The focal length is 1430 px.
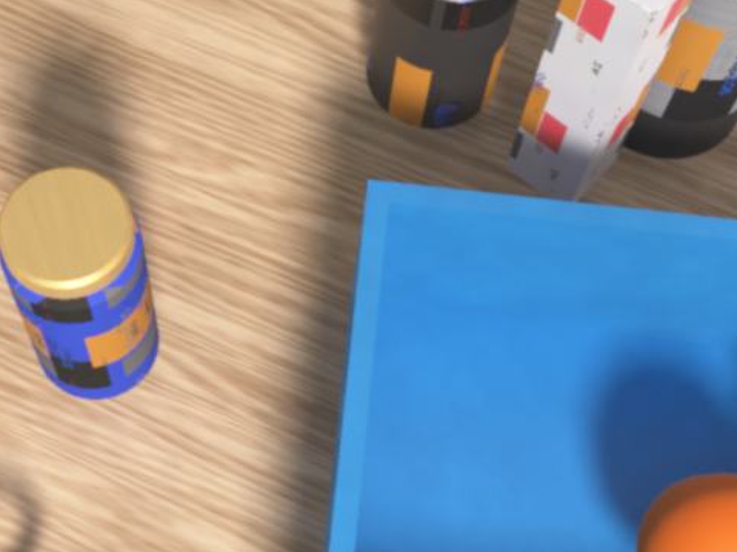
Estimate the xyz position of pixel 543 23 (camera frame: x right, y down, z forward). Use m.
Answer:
(0.098, -0.142, 0.816)

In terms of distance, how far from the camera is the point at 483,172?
77.5 centimetres

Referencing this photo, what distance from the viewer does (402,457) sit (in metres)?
0.705

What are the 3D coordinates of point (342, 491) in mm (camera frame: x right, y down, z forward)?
(-10, 86, 575)

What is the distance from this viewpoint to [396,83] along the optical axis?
74.9 centimetres

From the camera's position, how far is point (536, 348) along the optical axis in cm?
73.3

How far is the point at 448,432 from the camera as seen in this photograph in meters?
0.711

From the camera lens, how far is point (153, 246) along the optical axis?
744 millimetres

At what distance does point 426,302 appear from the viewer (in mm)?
726

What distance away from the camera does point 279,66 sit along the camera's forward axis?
2.603 feet

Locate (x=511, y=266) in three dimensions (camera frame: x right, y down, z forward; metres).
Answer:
(0.067, -0.004, 0.679)

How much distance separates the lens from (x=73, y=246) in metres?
0.587
